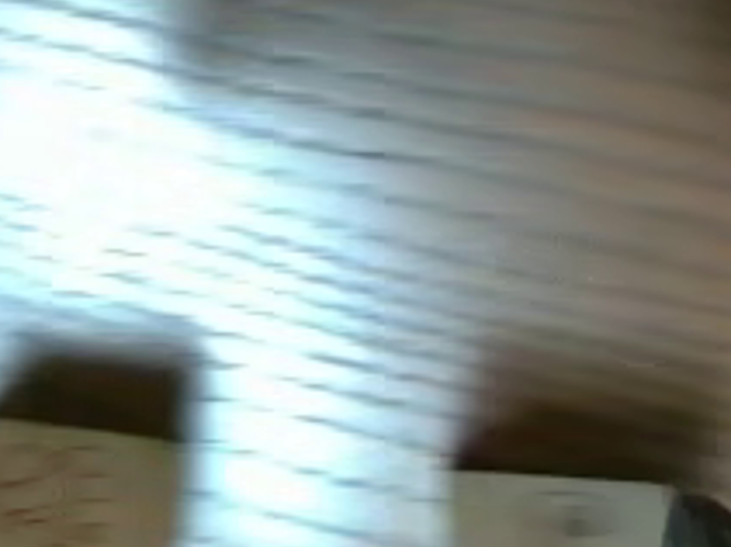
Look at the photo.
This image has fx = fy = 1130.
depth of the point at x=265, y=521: 0.161 meters
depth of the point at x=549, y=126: 0.129 meters
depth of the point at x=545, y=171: 0.132 meters
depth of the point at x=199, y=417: 0.152 meters
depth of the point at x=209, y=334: 0.145 meters
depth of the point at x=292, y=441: 0.154 meters
